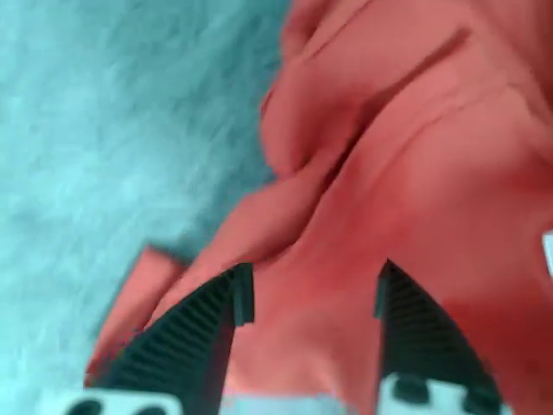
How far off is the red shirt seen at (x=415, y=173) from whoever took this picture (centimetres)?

15.6 centimetres.

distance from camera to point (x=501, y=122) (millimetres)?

150 millimetres.

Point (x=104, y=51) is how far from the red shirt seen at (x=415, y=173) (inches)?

5.0 inches.

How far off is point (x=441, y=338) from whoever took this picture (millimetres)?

91 millimetres.

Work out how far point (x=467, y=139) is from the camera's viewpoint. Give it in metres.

0.152 metres.

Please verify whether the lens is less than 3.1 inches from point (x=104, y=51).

No.

